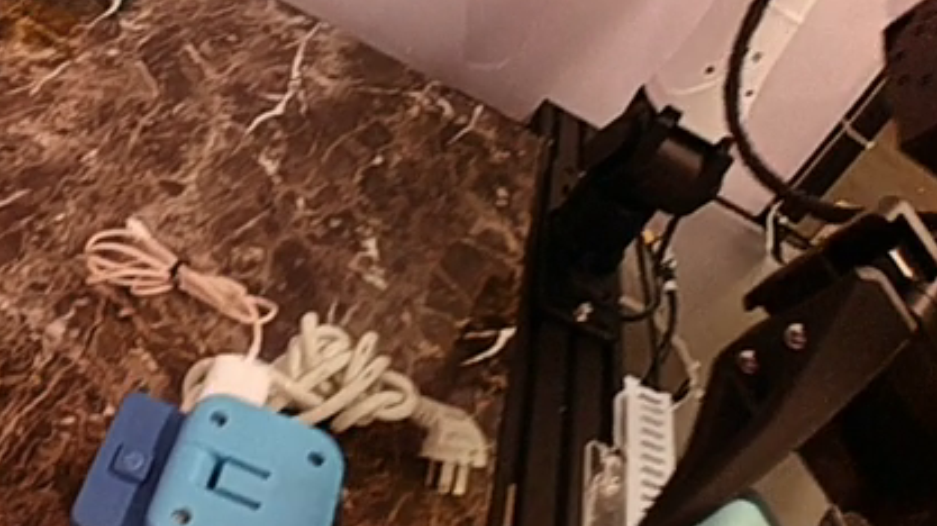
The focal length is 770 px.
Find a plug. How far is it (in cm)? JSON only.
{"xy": [452, 446], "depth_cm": 37.7}
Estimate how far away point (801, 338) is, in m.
0.175
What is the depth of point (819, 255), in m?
0.191
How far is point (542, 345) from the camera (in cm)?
51.3
